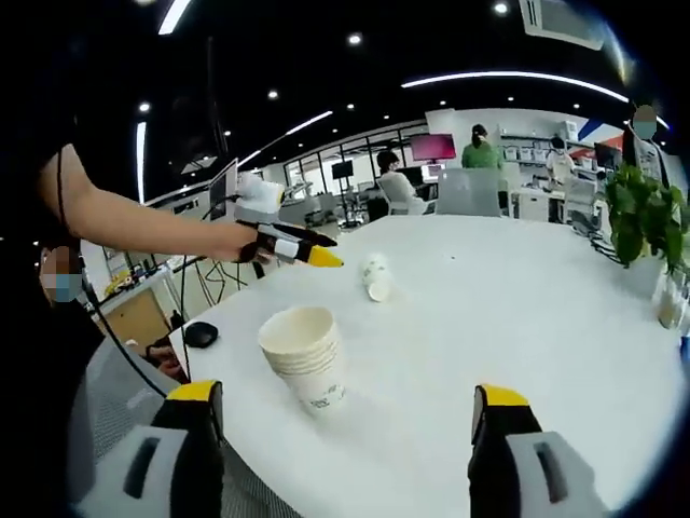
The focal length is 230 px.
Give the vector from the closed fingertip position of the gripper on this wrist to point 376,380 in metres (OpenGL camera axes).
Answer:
(0.026, -0.073, -0.134)

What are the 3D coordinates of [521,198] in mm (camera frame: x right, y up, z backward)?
(2029, 927, -1944)

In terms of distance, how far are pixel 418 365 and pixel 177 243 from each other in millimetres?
380

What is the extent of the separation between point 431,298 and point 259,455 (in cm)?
37.7

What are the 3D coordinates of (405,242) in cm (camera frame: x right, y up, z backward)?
(20.3, 12.1, -75.5)

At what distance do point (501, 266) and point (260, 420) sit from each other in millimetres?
577

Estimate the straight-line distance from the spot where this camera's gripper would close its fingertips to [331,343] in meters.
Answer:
0.06

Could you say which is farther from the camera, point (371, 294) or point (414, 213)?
point (414, 213)

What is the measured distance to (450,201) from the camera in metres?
1.44

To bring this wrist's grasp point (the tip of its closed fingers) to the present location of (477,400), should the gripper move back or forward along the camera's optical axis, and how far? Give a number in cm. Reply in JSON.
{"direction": "back", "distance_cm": 4.3}

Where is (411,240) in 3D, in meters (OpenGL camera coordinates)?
(0.228, 0.133, -0.773)

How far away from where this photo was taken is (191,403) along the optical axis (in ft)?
0.23

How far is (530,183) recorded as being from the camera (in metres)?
3.25

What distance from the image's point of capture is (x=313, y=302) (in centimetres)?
48.2

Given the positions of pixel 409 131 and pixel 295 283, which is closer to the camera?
pixel 295 283

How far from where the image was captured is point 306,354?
0.17 metres

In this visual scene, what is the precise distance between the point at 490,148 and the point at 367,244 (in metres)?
2.02

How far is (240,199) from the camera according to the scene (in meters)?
0.30

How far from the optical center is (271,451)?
18.2cm

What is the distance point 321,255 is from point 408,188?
209.0 centimetres

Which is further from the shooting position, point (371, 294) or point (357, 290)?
point (357, 290)

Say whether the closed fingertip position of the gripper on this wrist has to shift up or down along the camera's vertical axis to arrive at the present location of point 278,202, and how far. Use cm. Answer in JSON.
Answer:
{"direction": "up", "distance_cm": 17.2}

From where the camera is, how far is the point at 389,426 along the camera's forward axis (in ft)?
0.65

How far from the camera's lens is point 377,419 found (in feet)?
0.69

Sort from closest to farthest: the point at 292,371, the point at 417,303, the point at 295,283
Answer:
the point at 292,371, the point at 417,303, the point at 295,283

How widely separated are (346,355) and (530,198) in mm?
2839

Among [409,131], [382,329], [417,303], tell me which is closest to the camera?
[382,329]
